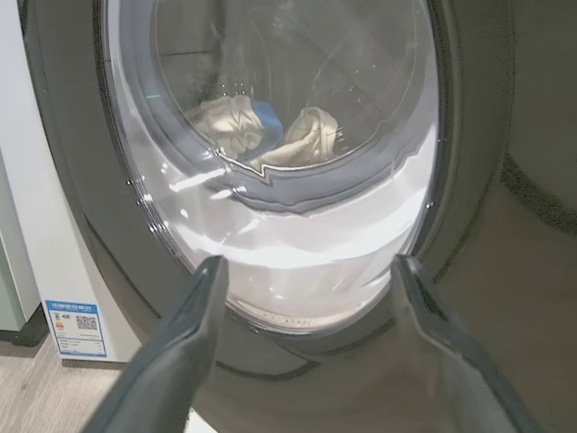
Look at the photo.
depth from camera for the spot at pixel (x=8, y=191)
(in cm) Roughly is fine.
I'd estimate 48 cm.
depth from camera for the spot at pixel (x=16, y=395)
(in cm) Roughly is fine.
I'd estimate 62 cm.
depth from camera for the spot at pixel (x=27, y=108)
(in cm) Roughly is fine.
I'd estimate 42 cm.
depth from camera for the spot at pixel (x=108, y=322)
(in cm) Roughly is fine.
I'd estimate 58 cm.
